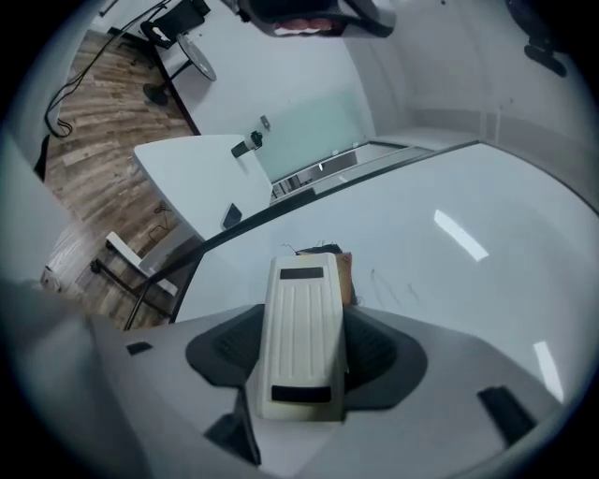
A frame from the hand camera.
Prompt: Compare the surface at (x=241, y=343) with the surface at (x=351, y=307): which one is closer to the camera? Reply in plain English.
Response: Out of the surface at (x=241, y=343) and the surface at (x=351, y=307), closest to the camera is the surface at (x=241, y=343).

Prompt: I need to know which is nearer the camera, the surface at (x=428, y=181) or the surface at (x=266, y=197). Reply in plain English.
Response: The surface at (x=428, y=181) and the surface at (x=266, y=197) differ in depth, and the closer of them is the surface at (x=428, y=181).

Prompt: The surface at (x=357, y=225): less than 9 centimeters from camera? Reply YES or NO.
Response: NO

Prompt: When you look at this photo, can you tell me which of the two, the surface at (x=301, y=235) or the surface at (x=246, y=171), is positioned farther away from the camera that took it? Reply in plain English.
Response: Of the surface at (x=301, y=235) and the surface at (x=246, y=171), the one sitting further away is the surface at (x=246, y=171).

Prompt: Find the distance between the surface at (x=241, y=343) and the surface at (x=301, y=235). Answer in centimetres. Reply in plain English.
Response: distance from the surface at (x=241, y=343) to the surface at (x=301, y=235) is roughly 17.5 centimeters

